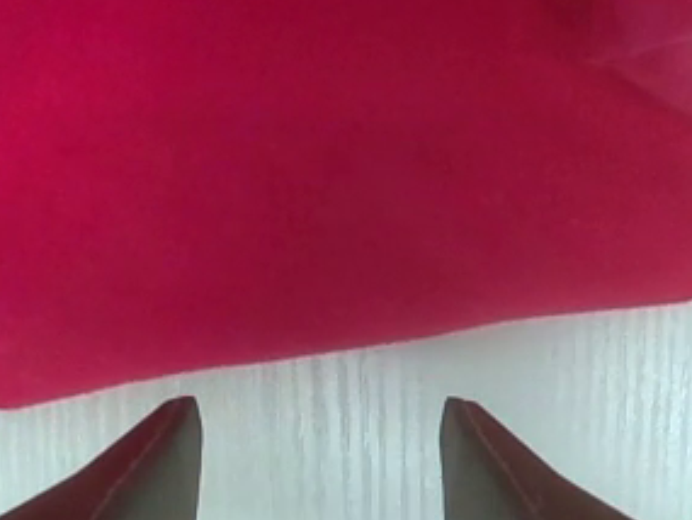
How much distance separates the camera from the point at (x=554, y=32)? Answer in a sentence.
From where the picture was taken, the point at (x=554, y=32) is about 177 mm away.
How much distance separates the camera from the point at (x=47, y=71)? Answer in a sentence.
From where the picture was taken, the point at (x=47, y=71) is about 192 mm away.
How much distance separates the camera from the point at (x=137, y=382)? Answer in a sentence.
From where the picture was taken, the point at (x=137, y=382) is about 209 mm away.
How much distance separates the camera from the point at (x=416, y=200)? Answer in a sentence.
From where the picture was taken, the point at (x=416, y=200) is about 187 mm away.
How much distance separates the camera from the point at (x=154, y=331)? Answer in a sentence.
From where the picture was taken, the point at (x=154, y=331) is about 202 mm away.
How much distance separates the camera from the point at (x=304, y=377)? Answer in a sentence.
From where the picture was taken, the point at (x=304, y=377) is about 211 mm away.
